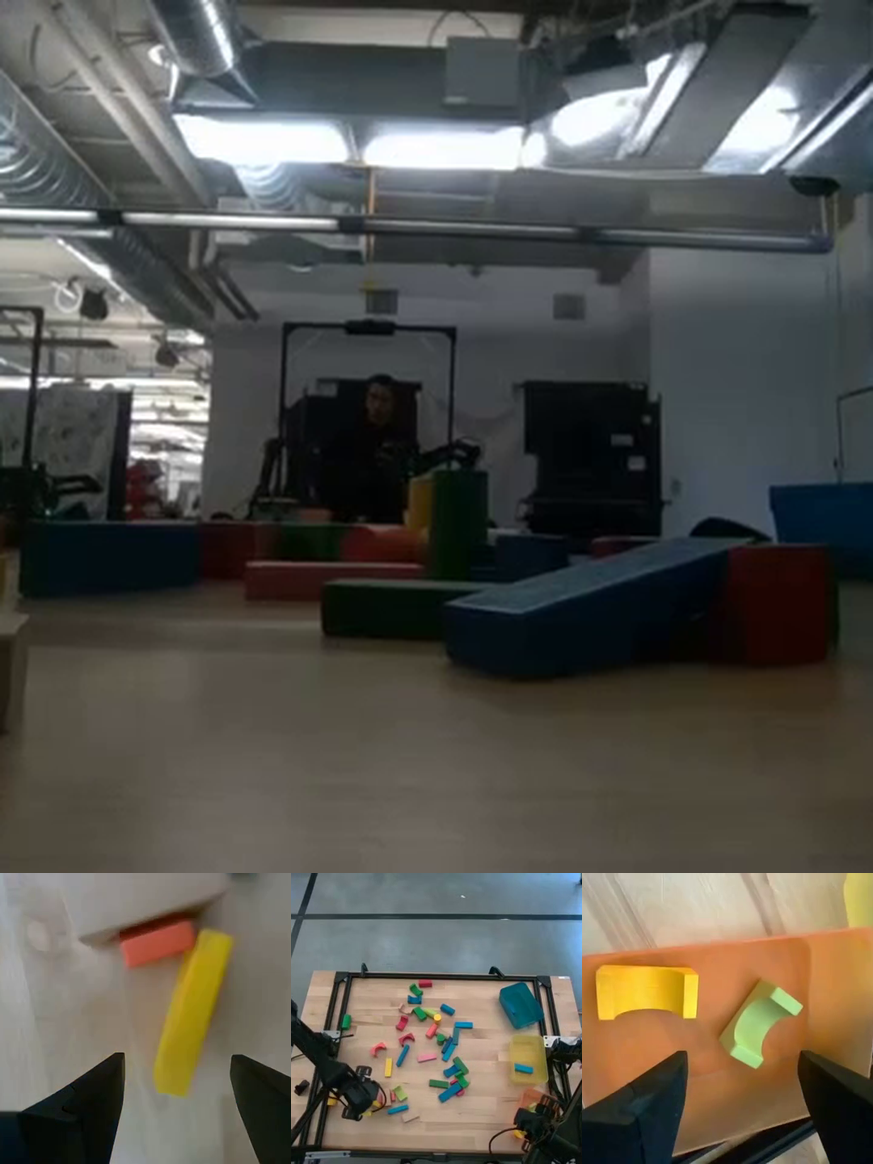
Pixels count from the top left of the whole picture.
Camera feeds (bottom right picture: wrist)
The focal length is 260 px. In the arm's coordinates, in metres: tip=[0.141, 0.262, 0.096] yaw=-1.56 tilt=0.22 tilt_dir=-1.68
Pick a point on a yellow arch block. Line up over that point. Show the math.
Yellow arch block: pixel (647, 992)
Going straight down, the gripper lands at: (705, 991)
Offset right in the image ≈ -0.043 m
Offset up in the image ≈ 0.009 m
Image right, in the arm's axes = (cos(yaw), sin(yaw)) = (cos(-1.56), sin(-1.56)) = (0.011, -1.000)
Image up, in the arm's axes = (-sin(yaw), cos(yaw)) = (1.000, 0.011)
Move = offset right · image right + offset up · image up = -0.043 · (0.011, -1.000) + 0.009 · (1.000, 0.011) = (0.009, 0.043) m
Target = tip + move = (0.141, 0.262) + (0.009, 0.043) = (0.150, 0.305) m
Distance to move = √(0.009² + 0.043²) = 0.044 m
Lined up before moving (within 0.02 m)? 0.044 ≥ 0.02, so no
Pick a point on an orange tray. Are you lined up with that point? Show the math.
Orange tray: pixel (610, 1059)
Going straight down, the gripper lands at: (705, 991)
Offset right in the image ≈ -0.074 m
Offset up in the image ≈ -0.044 m
Image right, in the arm's axes = (cos(yaw), sin(yaw)) = (cos(-1.56), sin(-1.56)) = (0.011, -1.000)
Image up, in the arm's axes = (-sin(yaw), cos(yaw)) = (1.000, 0.011)
Move = offset right · image right + offset up · image up = -0.074 · (0.011, -1.000) + (-0.044) · (1.000, 0.011) = (-0.045, 0.074) m
Target = tip + move = (0.141, 0.262) + (-0.045, 0.074) = (0.096, 0.336) m
Distance to move = √((-0.045)² + 0.074²) = 0.087 m
Lined up (within 0.02 m)? 0.087 ≥ 0.02, so no
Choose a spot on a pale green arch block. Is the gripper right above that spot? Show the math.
Pale green arch block: pixel (757, 1024)
Going straight down, the gripper lands at: (705, 991)
Offset right in the image ≈ 0.038 m
Offset up in the image ≈ -0.024 m
Image right, in the arm's axes = (cos(yaw), sin(yaw)) = (cos(-1.56), sin(-1.56)) = (0.011, -1.000)
Image up, in the arm's axes = (-sin(yaw), cos(yaw)) = (1.000, 0.011)
Move = offset right · image right + offset up · image up = 0.038 · (0.011, -1.000) + (-0.024) · (1.000, 0.011) = (-0.024, -0.038) m
Target = tip + move = (0.141, 0.262) + (-0.024, -0.038) = (0.117, 0.224) m
Distance to move = √((-0.024)² + (-0.038)²) = 0.045 m
Lined up (within 0.02 m)? 0.045 ≥ 0.02, so no
